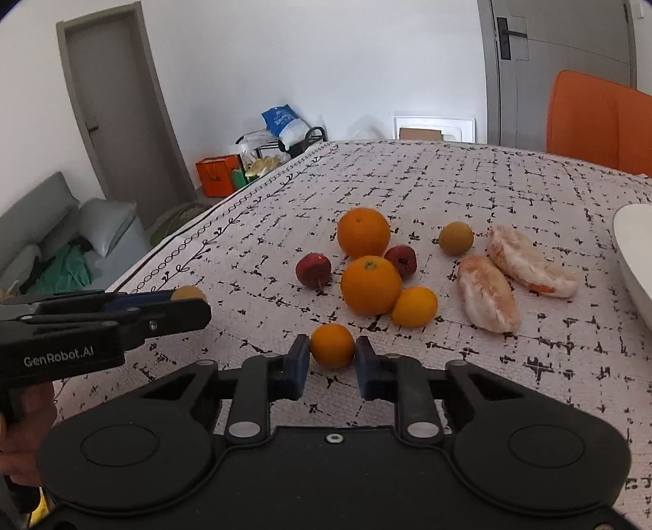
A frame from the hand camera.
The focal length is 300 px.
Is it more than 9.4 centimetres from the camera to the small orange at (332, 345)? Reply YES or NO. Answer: YES
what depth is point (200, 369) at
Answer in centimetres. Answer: 8.2 centimetres
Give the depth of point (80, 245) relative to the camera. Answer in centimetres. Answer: 132.4 centimetres
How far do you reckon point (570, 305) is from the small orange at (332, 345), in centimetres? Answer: 16.2 centimetres
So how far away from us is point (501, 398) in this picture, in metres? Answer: 0.069 metres
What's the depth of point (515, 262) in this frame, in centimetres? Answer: 18.2 centimetres
